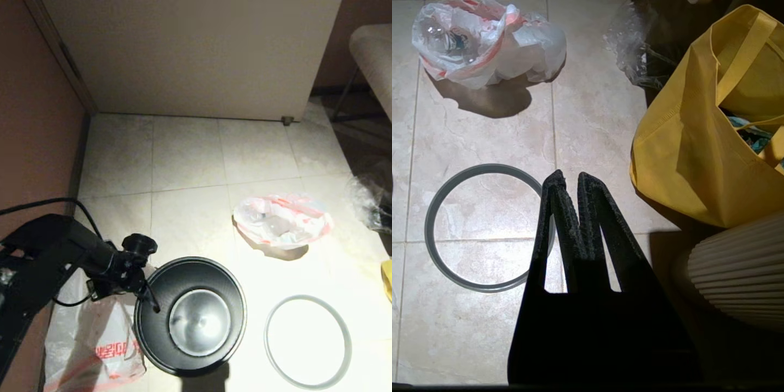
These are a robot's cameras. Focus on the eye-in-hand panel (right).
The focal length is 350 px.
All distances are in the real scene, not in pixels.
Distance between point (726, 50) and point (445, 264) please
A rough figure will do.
65 centimeters.
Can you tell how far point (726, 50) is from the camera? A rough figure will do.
55 centimeters.
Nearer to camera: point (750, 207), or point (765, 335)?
Point (750, 207).
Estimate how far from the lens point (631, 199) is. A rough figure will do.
91 centimeters.
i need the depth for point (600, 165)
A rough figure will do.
93 centimeters.
